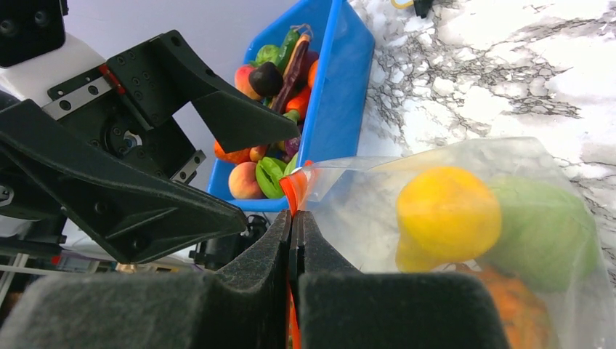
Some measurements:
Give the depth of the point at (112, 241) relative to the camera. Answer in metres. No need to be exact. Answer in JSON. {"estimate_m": 0.17}
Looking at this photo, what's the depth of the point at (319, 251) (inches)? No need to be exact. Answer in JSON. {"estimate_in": 4}
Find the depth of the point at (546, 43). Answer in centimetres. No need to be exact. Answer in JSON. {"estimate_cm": 34}
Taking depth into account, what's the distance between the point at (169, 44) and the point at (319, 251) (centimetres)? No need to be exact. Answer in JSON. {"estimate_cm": 20}
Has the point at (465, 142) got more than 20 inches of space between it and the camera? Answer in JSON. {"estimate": false}
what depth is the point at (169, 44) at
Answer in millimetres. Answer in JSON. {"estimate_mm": 221}
